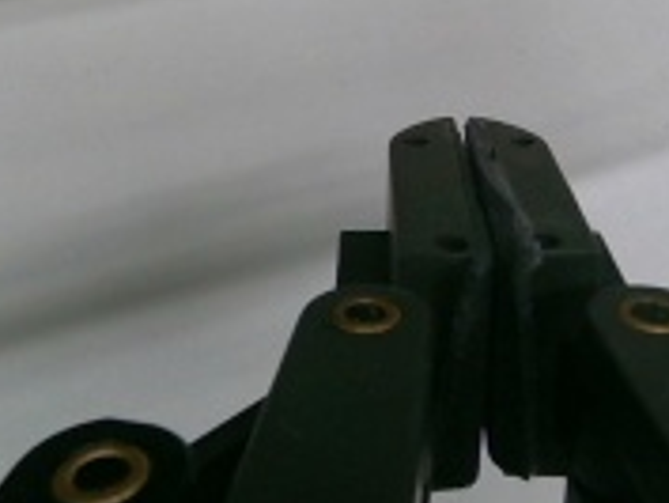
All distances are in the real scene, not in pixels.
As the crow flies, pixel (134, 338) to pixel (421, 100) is 7.6 cm.
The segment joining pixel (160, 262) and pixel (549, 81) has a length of 9.6 cm.
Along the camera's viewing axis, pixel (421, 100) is 17.4 cm out.
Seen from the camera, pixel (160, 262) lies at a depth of 15.2 cm.
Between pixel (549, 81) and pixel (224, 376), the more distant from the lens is pixel (549, 81).
